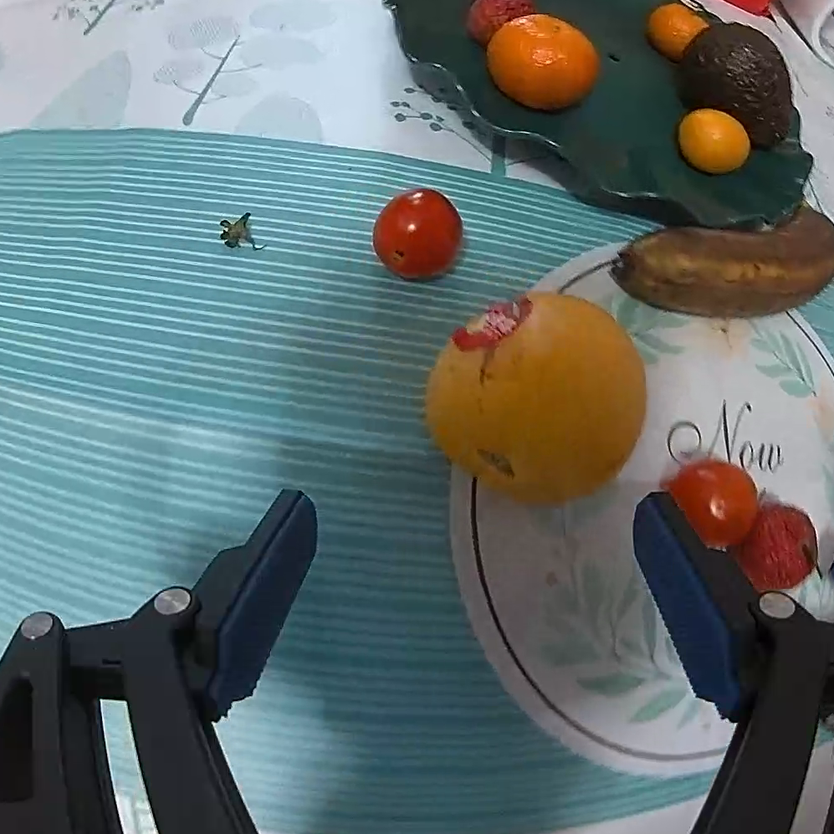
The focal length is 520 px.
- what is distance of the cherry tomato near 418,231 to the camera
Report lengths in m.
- About 0.146m
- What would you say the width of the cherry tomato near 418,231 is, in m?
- About 0.027m
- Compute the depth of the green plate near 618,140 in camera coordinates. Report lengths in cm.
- About 20.7cm
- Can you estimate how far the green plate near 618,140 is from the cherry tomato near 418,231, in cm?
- About 11.9cm
